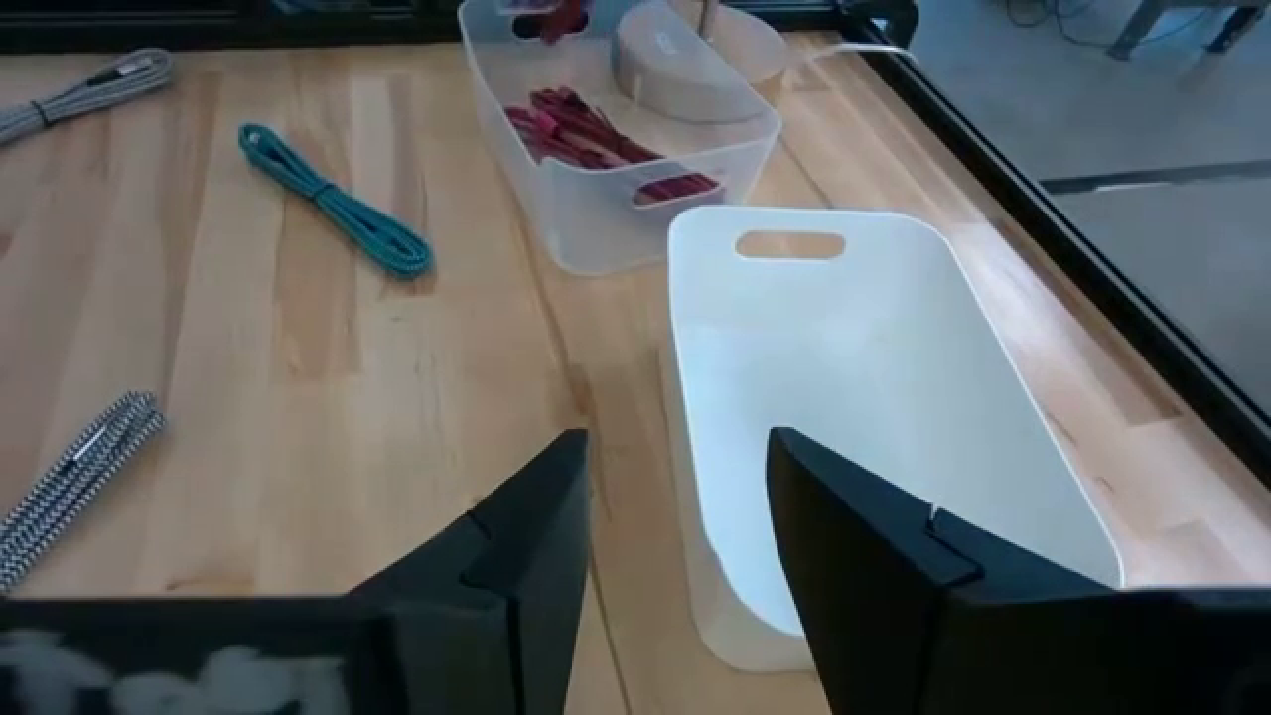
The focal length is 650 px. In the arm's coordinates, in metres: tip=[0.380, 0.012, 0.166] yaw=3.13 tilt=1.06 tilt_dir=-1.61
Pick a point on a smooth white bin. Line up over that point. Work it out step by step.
Smooth white bin: pixel (872, 429)
Going straight down, the gripper lands at: (634, 706)
Gap right in the image ≈ 0.123 m
Gap up in the image ≈ 0.130 m
Image right, in the arm's axes = (cos(yaw), sin(yaw)) = (cos(3.13), sin(3.13)) = (-1.000, 0.012)
Image up, in the arm's axes = (-sin(yaw), cos(yaw)) = (-0.012, -1.000)
Move = gap right · image right + gap up · image up = 0.123 · (-1.000, 0.012) + 0.130 · (-0.012, -1.000) = (-0.125, -0.129) m
Target = tip + move = (0.380, 0.012) + (-0.125, -0.129) = (0.255, -0.117) m
Length of the move = √((-0.125)² + (-0.129)²) = 0.180 m
Lined up before the move (within 0.02 m)? 0.180 ≥ 0.02, so no
